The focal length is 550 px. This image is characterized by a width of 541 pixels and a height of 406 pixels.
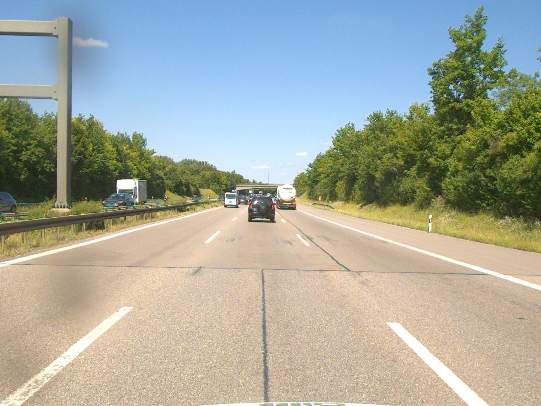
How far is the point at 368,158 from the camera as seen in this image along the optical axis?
63823mm

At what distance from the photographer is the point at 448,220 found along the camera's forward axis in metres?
32.8

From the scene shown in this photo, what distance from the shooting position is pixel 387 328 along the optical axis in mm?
6420

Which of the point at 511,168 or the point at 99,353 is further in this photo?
the point at 511,168

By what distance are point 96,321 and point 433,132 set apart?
4298 cm

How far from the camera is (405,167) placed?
178ft

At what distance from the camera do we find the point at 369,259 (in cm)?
1389

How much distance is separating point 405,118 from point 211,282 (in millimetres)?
64372

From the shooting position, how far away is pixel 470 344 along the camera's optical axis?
18.9 ft

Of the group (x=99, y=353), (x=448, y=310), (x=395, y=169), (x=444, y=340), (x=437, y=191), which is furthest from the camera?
(x=395, y=169)

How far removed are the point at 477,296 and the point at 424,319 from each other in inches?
88.0

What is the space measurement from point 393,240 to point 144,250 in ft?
33.9

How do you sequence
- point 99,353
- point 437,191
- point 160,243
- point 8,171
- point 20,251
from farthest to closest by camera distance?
point 8,171 > point 437,191 > point 160,243 > point 20,251 > point 99,353

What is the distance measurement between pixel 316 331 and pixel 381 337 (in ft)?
2.39

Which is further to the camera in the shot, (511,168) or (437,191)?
(437,191)

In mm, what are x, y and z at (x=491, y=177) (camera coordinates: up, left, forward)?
(1469, -13552, 33455)

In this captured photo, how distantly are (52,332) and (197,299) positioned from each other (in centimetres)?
242

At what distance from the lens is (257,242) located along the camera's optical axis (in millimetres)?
18155

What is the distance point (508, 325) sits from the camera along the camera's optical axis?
22.1 ft

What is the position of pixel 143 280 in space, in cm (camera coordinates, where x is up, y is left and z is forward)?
(-129, 223, 964)

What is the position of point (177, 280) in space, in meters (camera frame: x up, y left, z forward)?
(-1.31, 1.66, 9.67)

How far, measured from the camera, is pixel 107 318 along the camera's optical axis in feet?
21.8

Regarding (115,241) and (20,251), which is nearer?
(20,251)
